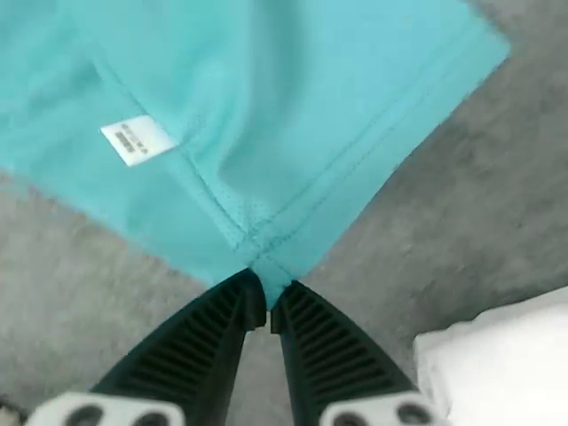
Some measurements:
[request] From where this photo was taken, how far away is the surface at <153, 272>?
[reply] 7.7 inches
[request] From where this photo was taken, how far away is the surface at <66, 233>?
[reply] 7.3 inches
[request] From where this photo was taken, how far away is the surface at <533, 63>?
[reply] 6.8 inches
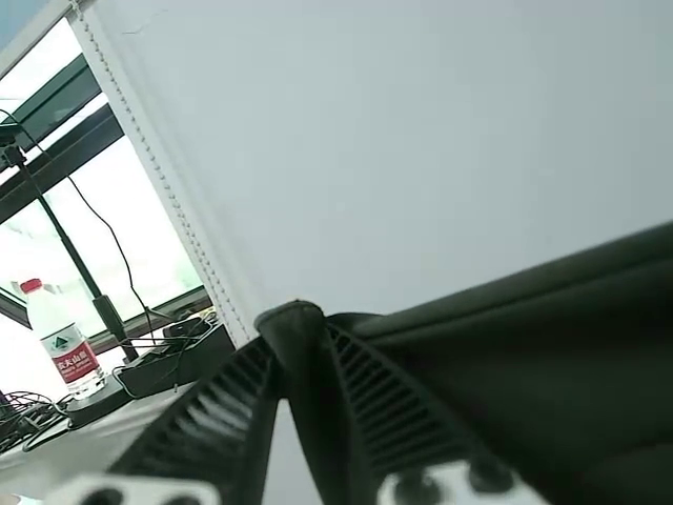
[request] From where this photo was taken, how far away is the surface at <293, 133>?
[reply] 22.5 inches
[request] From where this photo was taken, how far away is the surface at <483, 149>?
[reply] 20.5 inches
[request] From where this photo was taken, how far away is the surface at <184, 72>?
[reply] 23.1 inches
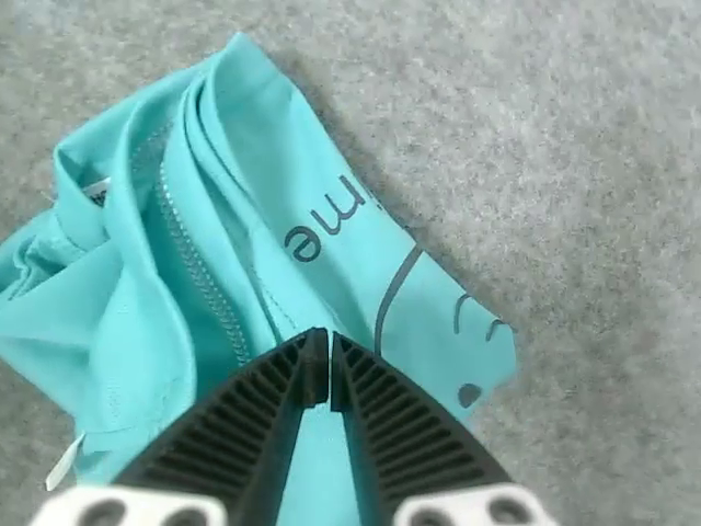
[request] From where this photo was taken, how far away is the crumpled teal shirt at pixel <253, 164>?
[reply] 6.4 inches
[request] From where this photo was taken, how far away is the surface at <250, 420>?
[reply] 3.8 inches
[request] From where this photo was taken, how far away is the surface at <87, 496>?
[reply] 2.8 inches
